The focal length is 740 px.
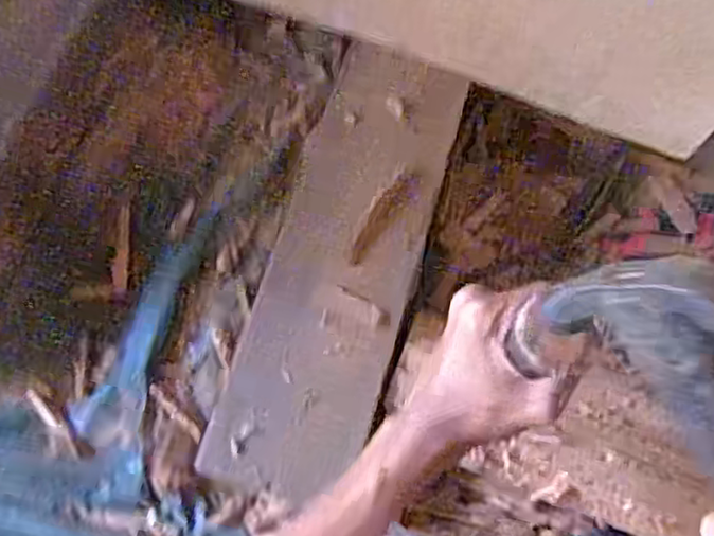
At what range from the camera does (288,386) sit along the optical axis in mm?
558

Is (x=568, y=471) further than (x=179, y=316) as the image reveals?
No

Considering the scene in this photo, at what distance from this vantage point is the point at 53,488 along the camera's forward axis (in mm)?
579

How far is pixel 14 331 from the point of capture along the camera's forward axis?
60.3 centimetres

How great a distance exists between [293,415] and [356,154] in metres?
0.225

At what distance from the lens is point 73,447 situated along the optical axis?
0.580 metres

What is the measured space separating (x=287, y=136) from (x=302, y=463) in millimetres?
307

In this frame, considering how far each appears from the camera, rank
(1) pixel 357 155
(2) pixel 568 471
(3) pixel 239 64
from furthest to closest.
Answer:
(3) pixel 239 64 > (1) pixel 357 155 > (2) pixel 568 471

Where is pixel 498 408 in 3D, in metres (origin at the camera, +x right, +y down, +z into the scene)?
(0.080, 0.080, 0.420)

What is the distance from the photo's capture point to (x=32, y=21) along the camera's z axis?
0.587 metres

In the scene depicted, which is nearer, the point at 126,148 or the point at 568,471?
the point at 568,471

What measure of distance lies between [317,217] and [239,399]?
0.158 meters

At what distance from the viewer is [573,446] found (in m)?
0.564

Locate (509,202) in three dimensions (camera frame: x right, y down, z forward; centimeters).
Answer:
(14.3, -6.1, 69.6)

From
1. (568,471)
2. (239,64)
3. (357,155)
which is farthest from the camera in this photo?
(239,64)

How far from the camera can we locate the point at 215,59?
69.0cm

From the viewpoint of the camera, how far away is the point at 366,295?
0.588 m

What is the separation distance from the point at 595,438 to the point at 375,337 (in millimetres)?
184

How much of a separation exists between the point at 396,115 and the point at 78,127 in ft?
0.893

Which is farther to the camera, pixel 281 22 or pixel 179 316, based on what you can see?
pixel 281 22

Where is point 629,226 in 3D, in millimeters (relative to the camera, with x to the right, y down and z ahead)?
(264, -41, 717)

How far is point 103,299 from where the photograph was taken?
63.0 centimetres

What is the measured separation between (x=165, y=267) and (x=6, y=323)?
0.438 ft
